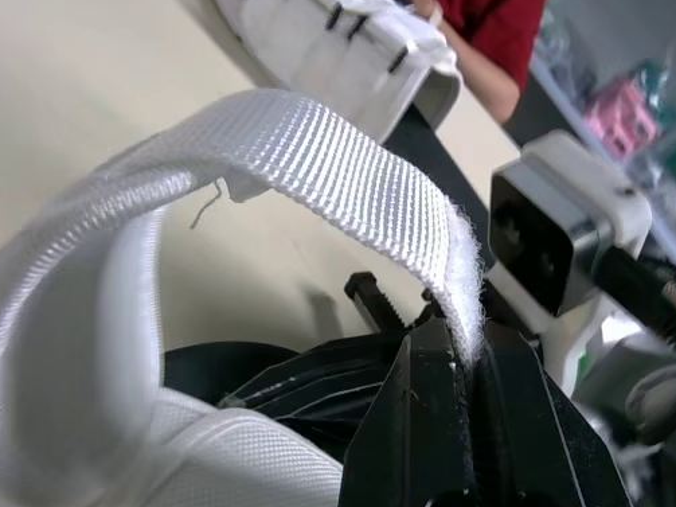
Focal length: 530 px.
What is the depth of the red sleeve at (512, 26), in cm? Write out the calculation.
Actual size ≈ 9.5 cm
Edge pixels: (482, 19), (537, 33)
Size in pixels = √((537 − 482)² + (33 − 19)²) = 57 px
Distance = focal length × actual size / size in pixels = 530 × 9.5 / 57 = 88.3 cm
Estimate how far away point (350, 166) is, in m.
0.07
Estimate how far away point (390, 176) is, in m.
0.08
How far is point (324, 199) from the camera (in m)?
0.07
